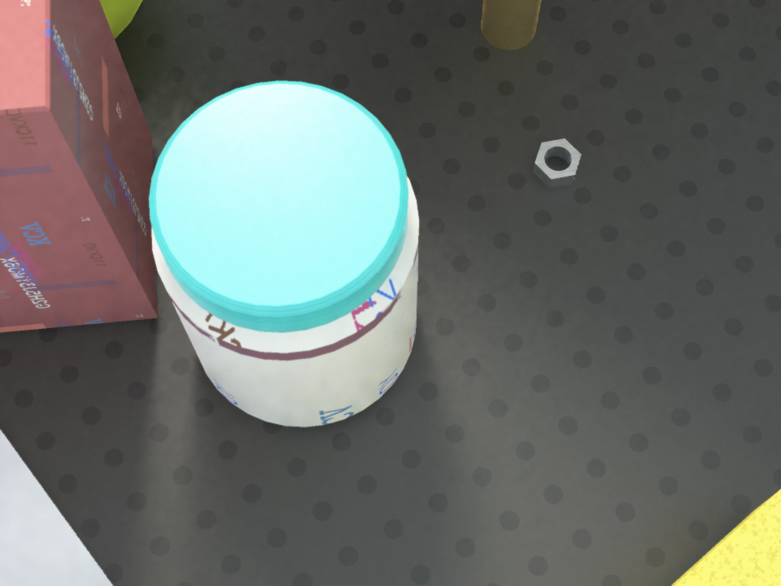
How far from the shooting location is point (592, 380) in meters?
0.387

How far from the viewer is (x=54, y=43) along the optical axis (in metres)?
0.282

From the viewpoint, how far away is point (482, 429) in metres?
0.382

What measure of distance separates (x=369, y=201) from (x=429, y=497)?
0.354 ft

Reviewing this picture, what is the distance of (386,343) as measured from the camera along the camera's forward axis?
1.121 ft

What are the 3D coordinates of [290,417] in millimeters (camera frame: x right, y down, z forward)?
(-28, 35, 368)

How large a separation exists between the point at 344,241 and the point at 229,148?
0.120ft

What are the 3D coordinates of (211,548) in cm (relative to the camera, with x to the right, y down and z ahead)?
(-5.1, 7.2, 37.1)

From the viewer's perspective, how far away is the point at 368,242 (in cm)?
30.1

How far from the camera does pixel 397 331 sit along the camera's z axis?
1.129ft

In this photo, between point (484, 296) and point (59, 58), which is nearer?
point (59, 58)

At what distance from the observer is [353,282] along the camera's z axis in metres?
0.298

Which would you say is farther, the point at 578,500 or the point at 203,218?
the point at 578,500

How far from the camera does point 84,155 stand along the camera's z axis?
0.304 metres

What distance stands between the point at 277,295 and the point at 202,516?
10.4 centimetres

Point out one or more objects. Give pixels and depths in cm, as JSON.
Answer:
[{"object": "nut", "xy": [560, 151], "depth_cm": 41.0}]

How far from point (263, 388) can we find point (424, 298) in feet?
0.237

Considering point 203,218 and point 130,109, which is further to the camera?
point 130,109
